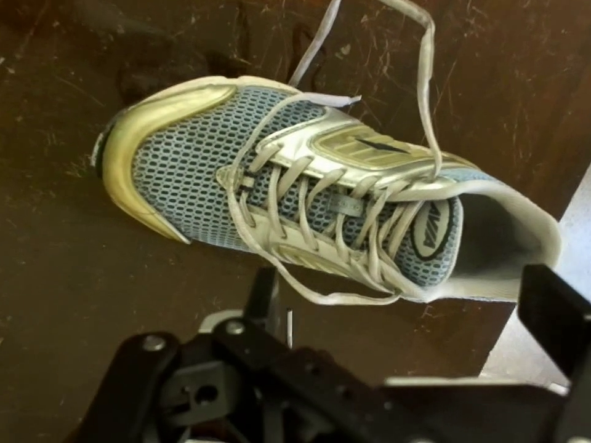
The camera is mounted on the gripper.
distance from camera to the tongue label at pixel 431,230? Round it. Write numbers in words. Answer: Nine inches
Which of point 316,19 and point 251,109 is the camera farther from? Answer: Point 316,19
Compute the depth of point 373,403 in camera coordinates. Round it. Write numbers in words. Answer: Three inches
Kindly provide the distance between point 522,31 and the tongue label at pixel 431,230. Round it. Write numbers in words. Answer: Eight inches
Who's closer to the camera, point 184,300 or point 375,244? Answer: Point 375,244
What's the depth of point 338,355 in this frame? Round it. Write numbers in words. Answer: Fourteen inches
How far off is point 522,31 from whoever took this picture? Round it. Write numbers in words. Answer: Thirteen inches
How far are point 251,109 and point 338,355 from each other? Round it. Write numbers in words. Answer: Nine inches
